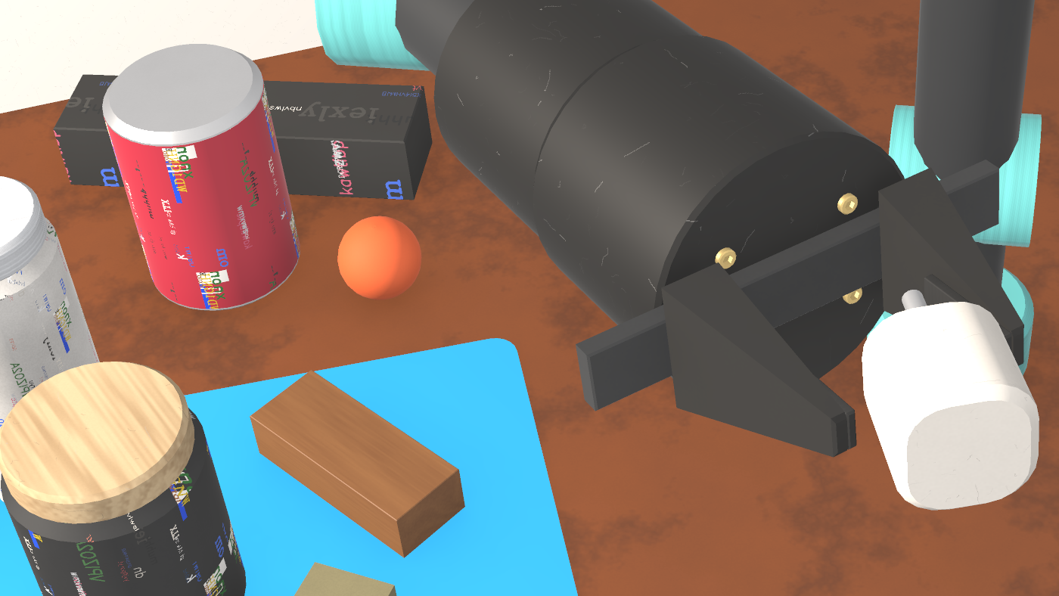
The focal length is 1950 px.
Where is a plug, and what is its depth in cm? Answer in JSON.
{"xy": [949, 405], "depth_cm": 39.4}
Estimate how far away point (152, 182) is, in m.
0.883
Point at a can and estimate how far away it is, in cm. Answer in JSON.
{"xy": [203, 175], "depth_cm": 87.8}
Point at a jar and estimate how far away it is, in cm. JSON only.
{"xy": [116, 488], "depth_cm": 71.2}
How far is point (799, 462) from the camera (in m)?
0.838
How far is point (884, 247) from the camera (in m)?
0.460
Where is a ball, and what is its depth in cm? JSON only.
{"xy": [379, 258], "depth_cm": 90.7}
